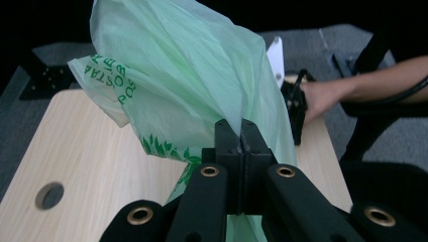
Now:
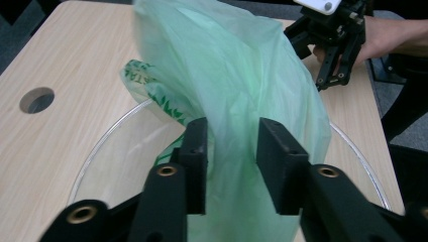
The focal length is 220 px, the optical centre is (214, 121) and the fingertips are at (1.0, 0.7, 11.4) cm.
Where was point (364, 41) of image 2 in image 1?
[307, 108]
